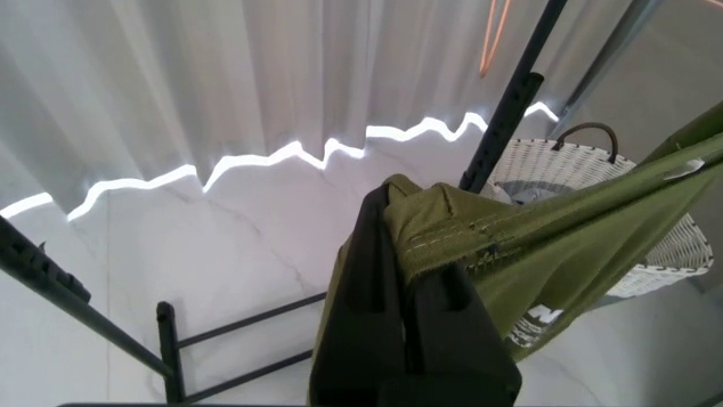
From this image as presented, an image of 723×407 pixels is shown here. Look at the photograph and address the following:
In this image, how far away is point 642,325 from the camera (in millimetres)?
1168

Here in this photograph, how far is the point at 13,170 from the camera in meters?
1.039

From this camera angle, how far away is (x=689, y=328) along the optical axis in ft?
3.853

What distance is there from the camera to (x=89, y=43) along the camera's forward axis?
2.930ft

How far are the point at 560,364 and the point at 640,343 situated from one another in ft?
0.950

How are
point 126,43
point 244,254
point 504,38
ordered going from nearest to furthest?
point 126,43 < point 244,254 < point 504,38

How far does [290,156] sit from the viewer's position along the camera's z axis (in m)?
1.444

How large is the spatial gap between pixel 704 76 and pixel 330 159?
1244mm

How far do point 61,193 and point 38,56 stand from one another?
1.420 feet

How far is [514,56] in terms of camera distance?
144.4cm

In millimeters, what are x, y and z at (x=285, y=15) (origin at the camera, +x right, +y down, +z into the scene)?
(-207, -515, 1014)

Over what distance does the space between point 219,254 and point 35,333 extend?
49.3cm

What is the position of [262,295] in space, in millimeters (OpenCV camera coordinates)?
(-290, 272, 1092)

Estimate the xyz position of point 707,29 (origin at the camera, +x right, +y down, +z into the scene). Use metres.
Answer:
(1.046, -0.528, 1.129)

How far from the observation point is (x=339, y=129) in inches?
55.65

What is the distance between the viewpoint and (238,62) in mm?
1071

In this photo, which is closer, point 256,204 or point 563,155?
point 563,155

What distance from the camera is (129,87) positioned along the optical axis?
1.011 metres

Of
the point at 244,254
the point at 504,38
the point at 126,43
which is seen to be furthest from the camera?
the point at 504,38

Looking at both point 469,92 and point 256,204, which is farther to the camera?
point 469,92

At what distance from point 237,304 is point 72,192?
653 mm

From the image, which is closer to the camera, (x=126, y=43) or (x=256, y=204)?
(x=126, y=43)

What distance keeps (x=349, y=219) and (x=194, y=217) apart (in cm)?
51.9
